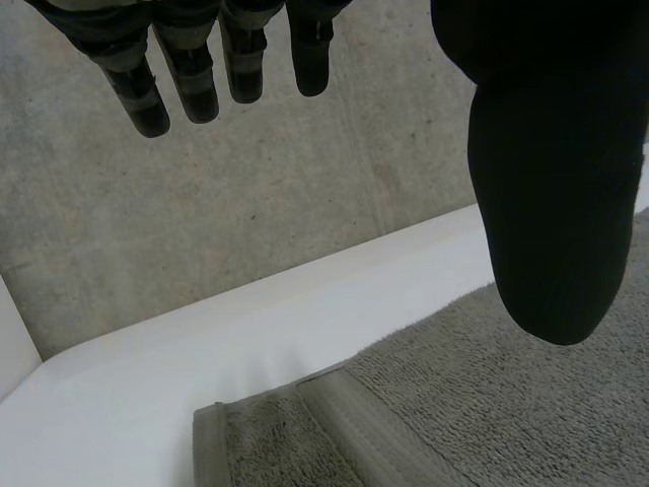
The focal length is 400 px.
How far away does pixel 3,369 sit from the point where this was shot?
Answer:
roughly 482 mm
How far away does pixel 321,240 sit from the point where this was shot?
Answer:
roughly 679 mm
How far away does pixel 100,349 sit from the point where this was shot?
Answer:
roughly 525 mm
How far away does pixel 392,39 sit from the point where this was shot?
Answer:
roughly 668 mm
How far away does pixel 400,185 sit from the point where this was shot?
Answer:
roughly 705 mm
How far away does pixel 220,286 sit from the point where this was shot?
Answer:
roughly 642 mm
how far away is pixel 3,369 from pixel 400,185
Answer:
roughly 627 mm
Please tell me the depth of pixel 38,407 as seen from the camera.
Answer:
roughly 393 mm
